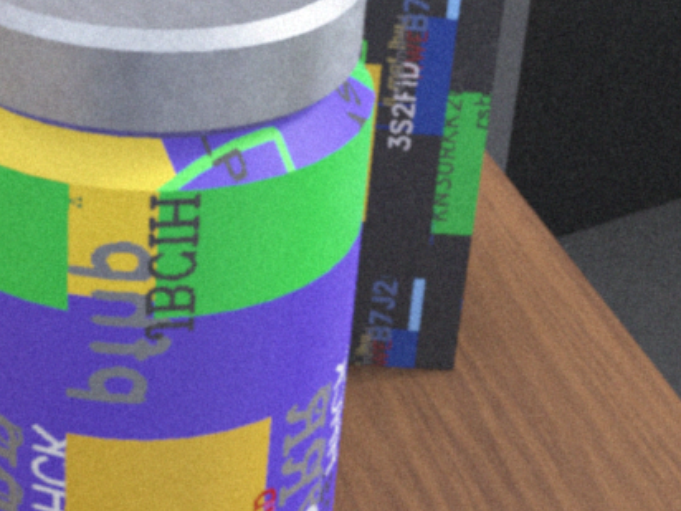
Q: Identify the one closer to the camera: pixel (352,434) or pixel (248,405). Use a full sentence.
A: Between pixel (352,434) and pixel (248,405), the lens is nearest to pixel (248,405).
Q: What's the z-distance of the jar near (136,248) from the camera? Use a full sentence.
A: The distance between the lens and the jar near (136,248) is 24.2 cm.
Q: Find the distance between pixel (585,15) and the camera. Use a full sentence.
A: From the viewpoint of this photo, pixel (585,15) is 218.4 cm away.
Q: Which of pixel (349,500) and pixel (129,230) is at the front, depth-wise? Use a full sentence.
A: Between pixel (129,230) and pixel (349,500), the nearer to the camera turns out to be pixel (129,230).
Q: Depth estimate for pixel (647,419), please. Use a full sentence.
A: Along the camera's viewing axis, pixel (647,419) is 39.3 cm out.
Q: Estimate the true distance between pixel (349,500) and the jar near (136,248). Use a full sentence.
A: The jar near (136,248) lies at a distance from pixel (349,500) of about 13.1 cm.
